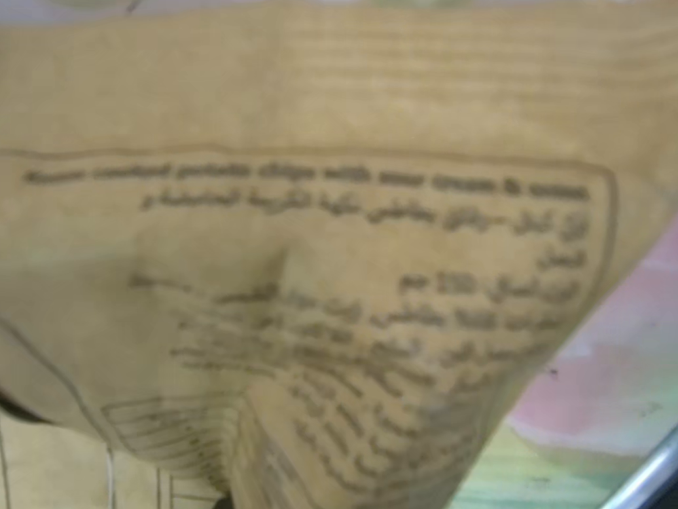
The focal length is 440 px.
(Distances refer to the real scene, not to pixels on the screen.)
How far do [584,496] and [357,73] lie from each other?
119mm

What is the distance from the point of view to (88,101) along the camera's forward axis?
0.065 metres

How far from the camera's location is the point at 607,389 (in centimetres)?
11.2

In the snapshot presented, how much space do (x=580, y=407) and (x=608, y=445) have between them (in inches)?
0.54

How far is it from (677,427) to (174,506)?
125mm

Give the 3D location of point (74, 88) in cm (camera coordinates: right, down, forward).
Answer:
(-4.1, -2.4, 6.5)

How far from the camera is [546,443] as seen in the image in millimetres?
119

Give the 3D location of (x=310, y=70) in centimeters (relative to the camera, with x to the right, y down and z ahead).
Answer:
(-0.4, -2.4, 6.4)

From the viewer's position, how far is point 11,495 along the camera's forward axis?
0.103 m

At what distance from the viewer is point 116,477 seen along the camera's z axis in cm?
10.6

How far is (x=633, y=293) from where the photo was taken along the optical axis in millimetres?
101

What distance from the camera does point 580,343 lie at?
107 millimetres

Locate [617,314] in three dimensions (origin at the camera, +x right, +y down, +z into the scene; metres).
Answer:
(0.061, 0.013, 0.104)

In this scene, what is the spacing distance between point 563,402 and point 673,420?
2.6 centimetres

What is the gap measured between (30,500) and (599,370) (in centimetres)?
14.5

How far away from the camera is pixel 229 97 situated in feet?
0.209

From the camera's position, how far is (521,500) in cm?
13.4
